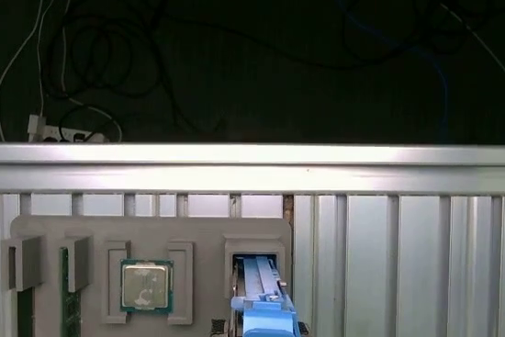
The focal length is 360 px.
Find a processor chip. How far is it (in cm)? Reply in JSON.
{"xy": [145, 286], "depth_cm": 25.6}
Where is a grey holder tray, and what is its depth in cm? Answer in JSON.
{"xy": [50, 229], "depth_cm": 26.6}
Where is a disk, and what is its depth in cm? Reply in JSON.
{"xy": [266, 331], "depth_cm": 12.5}
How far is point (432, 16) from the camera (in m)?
1.093
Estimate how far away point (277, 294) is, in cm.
16.0
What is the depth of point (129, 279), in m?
0.255
